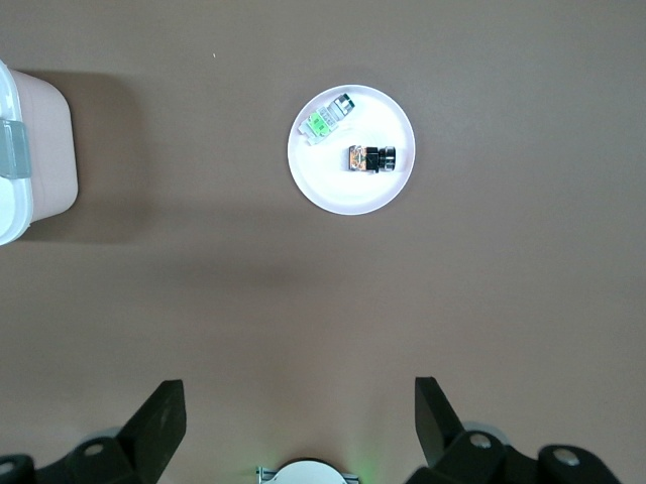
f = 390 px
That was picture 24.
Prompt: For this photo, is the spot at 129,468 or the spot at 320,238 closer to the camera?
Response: Closer: the spot at 129,468

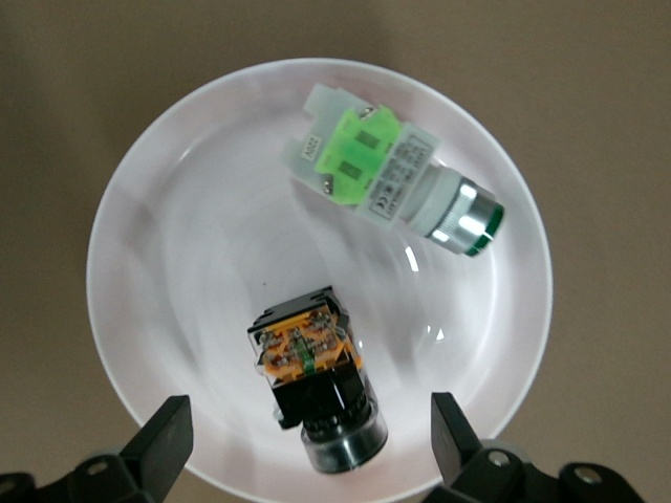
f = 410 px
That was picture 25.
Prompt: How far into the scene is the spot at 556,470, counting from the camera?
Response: It's about 18.8 cm away.

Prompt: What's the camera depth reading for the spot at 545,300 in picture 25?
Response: 15.5 cm from the camera.

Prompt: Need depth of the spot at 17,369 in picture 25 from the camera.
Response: About 19.0 cm.

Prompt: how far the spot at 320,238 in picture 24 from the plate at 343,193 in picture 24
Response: Close to 7.9 cm.

